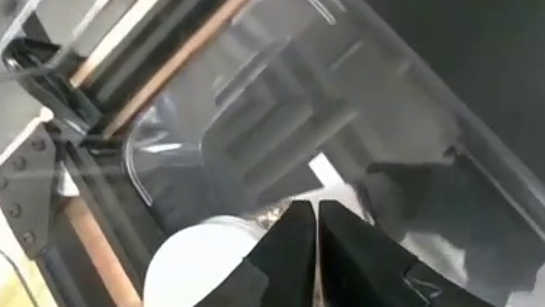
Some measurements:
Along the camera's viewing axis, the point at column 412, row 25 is 8.3 inches out.
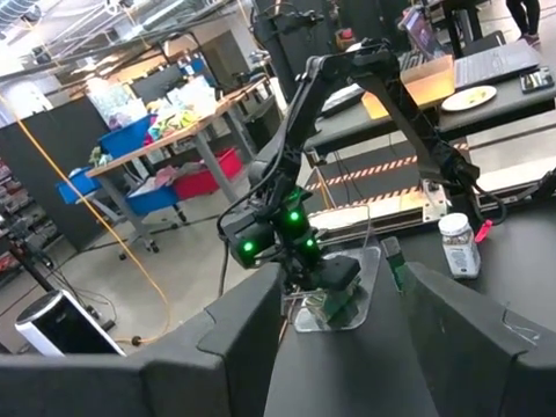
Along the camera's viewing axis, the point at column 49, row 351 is 47.8 inches out.
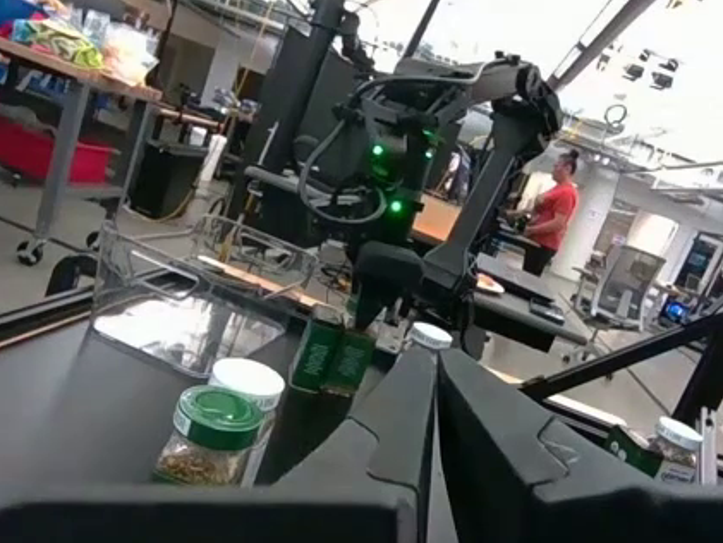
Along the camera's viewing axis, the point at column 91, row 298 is 23.4 inches out.
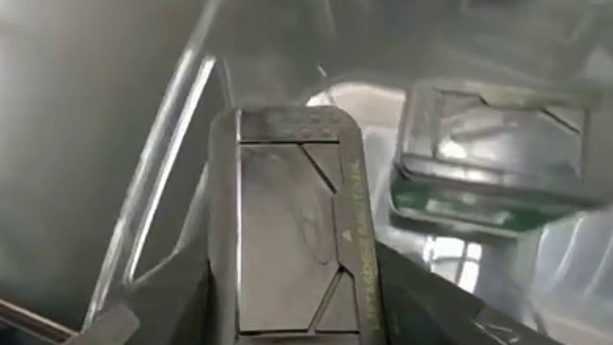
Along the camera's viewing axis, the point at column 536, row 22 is 9.6 inches out.
